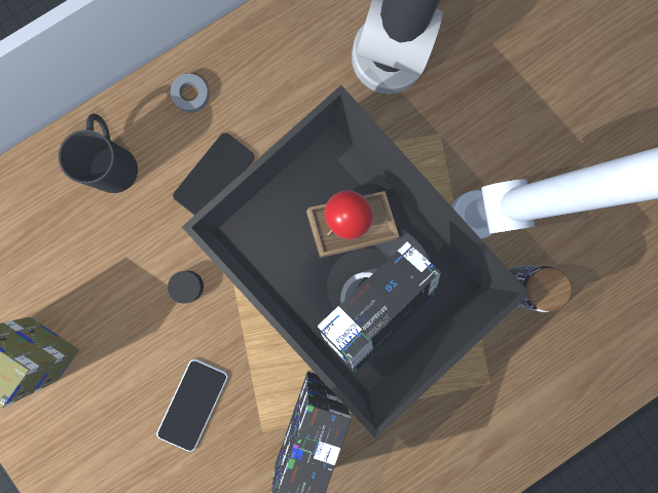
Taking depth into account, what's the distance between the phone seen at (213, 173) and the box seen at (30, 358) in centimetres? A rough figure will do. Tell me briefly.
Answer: About 39 cm, straight-line.
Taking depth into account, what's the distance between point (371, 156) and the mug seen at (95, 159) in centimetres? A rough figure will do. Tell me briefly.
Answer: About 47 cm, straight-line.
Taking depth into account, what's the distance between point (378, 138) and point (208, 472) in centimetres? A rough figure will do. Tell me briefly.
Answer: About 62 cm, straight-line.
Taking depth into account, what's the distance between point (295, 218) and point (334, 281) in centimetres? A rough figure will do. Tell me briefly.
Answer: About 13 cm, straight-line.
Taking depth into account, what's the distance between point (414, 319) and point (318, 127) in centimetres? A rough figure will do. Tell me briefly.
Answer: About 35 cm, straight-line.
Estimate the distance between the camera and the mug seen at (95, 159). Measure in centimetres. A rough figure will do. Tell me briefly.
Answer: 89 cm, roughly.
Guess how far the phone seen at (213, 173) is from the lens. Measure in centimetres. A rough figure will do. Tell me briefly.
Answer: I'd say 89 cm.
